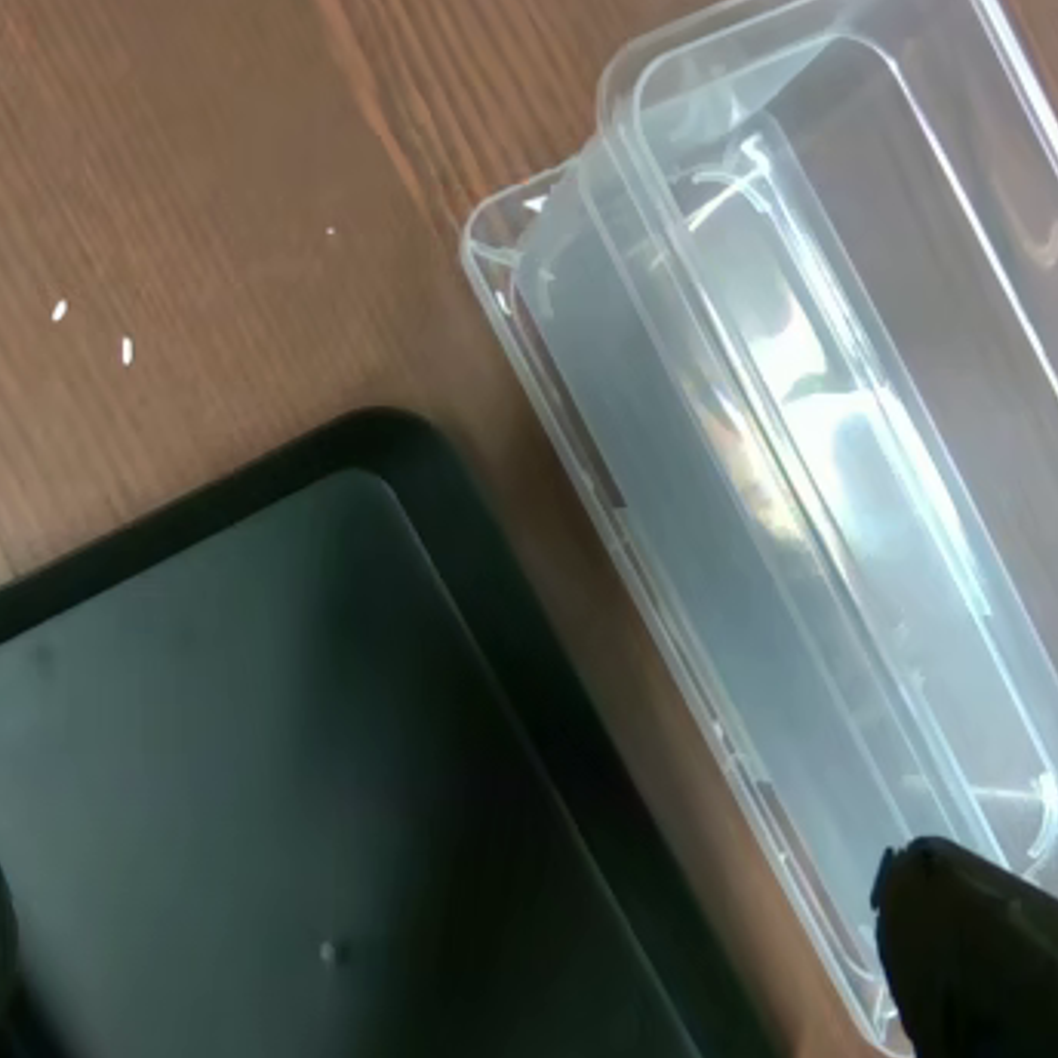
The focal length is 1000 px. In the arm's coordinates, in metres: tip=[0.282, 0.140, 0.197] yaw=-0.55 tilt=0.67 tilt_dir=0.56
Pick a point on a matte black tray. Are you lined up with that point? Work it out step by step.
Matte black tray: pixel (250, 727)
Going straight down, the gripper lands at: (198, 749)
Offset right in the picture ≈ 0.015 m
Offset up in the picture ≈ 0.007 m
Picture right, in the arm's axes = (cos(yaw), sin(yaw)) = (cos(-0.55), sin(-0.55)) = (0.853, -0.523)
Picture up, in the arm's axes = (-sin(yaw), cos(yaw)) = (0.523, 0.853)
Move = offset right * picture right + offset up * picture up = 0.015 * (0.853, -0.523) + 0.007 * (0.523, 0.853) = (0.016, -0.002) m
Target = tip + move = (0.282, 0.140) + (0.016, -0.002) = (0.298, 0.138) m
Length of the move = sqrt(0.016^2 + (-0.002)^2) = 0.016 m
Lined up (within 0.02 m)? 0.016 < 0.02, so yes
